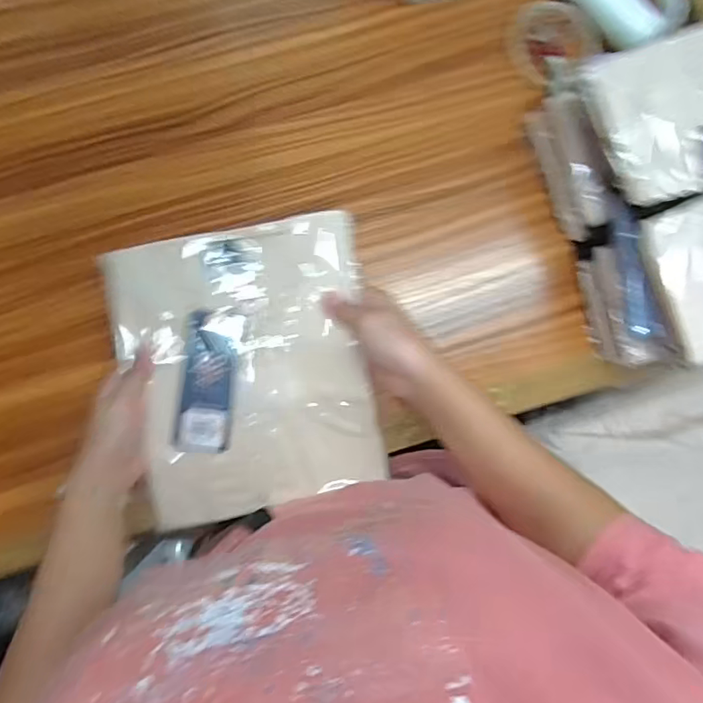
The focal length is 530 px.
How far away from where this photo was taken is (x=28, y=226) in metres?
0.510

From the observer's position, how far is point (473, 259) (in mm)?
524

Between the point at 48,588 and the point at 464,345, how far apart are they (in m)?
0.394

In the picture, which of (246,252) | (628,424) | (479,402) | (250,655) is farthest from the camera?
(628,424)

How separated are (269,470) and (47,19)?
0.504 meters

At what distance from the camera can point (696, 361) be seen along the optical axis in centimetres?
41.1

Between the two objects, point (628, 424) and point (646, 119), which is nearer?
point (646, 119)

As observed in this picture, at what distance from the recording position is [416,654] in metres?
0.203

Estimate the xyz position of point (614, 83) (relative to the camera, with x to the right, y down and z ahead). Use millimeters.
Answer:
(210, -214, 422)

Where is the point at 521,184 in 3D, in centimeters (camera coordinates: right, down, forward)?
(17.0, -16.6, 52.5)

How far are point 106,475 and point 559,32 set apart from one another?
591mm

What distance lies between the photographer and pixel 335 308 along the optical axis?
1.524ft

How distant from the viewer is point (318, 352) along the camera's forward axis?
0.473 meters

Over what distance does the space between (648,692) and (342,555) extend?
130mm

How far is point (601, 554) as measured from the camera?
1.119ft

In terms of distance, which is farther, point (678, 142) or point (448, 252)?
point (448, 252)

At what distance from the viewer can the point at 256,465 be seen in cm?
47.3

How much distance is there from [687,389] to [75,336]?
31.06 inches

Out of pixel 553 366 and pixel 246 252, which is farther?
pixel 553 366

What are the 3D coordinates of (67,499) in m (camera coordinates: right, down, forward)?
(-0.216, 0.113, 0.400)

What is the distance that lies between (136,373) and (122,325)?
4.3cm

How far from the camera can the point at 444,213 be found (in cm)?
53.3

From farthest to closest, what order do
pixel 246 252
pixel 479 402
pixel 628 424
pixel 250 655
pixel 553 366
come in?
pixel 628 424, pixel 553 366, pixel 246 252, pixel 479 402, pixel 250 655
